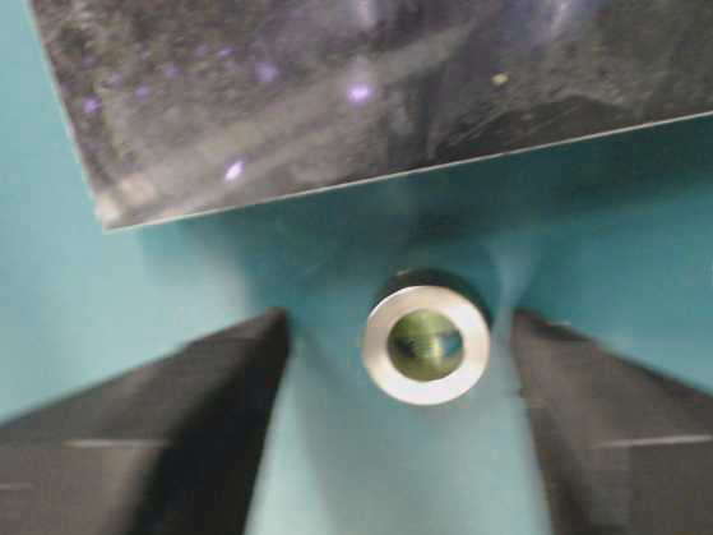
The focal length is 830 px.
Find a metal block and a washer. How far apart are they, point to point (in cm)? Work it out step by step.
Metal block: pixel (383, 88), depth ≈ 12.5 cm
Washer: pixel (425, 345), depth ≈ 16.7 cm
Gap across the image ≈ 4.1 cm
Depth gap = 16.7 - 12.5 = 4.2 cm
Total distance = √(gap across the image² + depth gap²) = √(4.1² + 4.2²) = 5.9 cm
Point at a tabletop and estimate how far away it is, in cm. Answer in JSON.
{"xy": [383, 510], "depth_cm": 18.4}
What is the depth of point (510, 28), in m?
0.120
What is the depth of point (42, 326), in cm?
17.3
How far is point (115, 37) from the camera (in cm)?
12.5
